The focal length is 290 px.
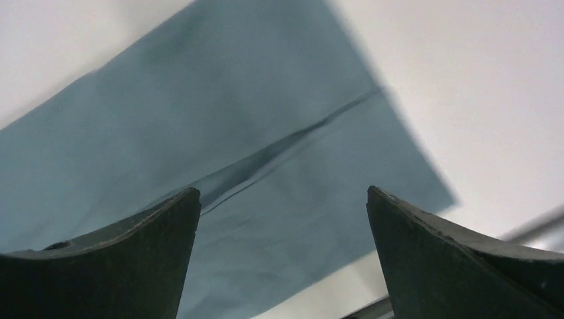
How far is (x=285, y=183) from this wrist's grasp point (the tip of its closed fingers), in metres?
0.101

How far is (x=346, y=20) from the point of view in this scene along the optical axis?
0.231 metres

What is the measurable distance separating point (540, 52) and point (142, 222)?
303 mm

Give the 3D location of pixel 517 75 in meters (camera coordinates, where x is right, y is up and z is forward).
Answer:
(0.189, 0.069, 0.229)

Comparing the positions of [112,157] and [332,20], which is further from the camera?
[112,157]

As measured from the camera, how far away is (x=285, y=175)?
0.250 m

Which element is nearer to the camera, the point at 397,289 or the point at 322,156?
the point at 397,289

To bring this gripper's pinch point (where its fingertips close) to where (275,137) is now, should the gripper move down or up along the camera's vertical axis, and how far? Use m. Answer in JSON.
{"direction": "up", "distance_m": 0.037}

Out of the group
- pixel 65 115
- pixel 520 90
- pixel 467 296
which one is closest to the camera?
pixel 467 296

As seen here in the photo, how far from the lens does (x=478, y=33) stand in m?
0.227

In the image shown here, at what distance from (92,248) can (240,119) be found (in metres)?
0.184

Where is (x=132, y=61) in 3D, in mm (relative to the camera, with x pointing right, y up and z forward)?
(-131, 86, 244)

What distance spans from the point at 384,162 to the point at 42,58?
31.1 centimetres

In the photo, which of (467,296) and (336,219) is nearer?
(467,296)

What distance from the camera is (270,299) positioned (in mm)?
265

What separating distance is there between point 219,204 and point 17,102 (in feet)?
0.668

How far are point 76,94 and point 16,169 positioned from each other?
93 mm

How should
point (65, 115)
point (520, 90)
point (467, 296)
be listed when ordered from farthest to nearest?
point (65, 115)
point (520, 90)
point (467, 296)

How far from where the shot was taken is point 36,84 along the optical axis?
0.251m

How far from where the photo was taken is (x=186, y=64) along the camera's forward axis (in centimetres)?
24.2

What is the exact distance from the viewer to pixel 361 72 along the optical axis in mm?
235

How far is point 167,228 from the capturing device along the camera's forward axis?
0.107 meters

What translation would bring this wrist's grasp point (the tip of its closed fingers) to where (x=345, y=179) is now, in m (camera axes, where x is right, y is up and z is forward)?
(0.053, 0.001, 0.098)

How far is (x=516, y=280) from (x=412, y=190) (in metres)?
0.202

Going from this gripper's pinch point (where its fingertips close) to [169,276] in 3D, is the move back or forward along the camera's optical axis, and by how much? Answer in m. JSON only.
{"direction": "back", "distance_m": 0.040}

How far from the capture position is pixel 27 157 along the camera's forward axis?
0.260m

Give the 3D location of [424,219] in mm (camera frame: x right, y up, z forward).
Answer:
(49, -20, 99)
